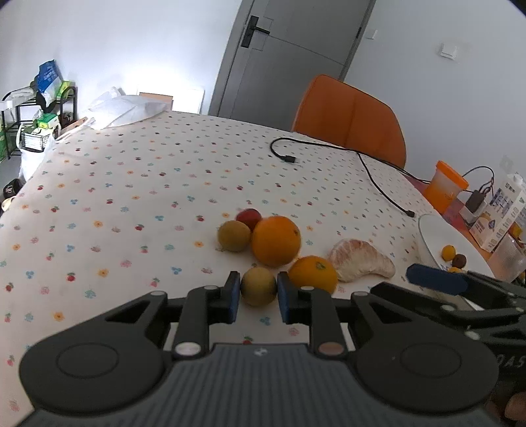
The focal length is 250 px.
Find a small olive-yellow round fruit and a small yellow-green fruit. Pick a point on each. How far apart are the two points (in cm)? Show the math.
Small olive-yellow round fruit: pixel (258, 282), depth: about 13.8 cm
Small yellow-green fruit: pixel (232, 235), depth: about 19.2 cm
Offset in the image plane: about 3.2 cm
Depth offset = 19.2 - 13.8 = 5.4 cm
Distance = sqrt(offset in the image plane^2 + depth offset^2) = sqrt(3.2^2 + 5.4^2) = 6.3 cm
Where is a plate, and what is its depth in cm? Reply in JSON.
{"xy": [437, 233], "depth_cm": 32.3}
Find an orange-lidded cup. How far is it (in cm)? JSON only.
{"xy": [446, 184], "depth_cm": 45.4}
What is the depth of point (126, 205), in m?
0.20
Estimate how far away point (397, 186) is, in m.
0.50
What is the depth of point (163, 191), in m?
0.23
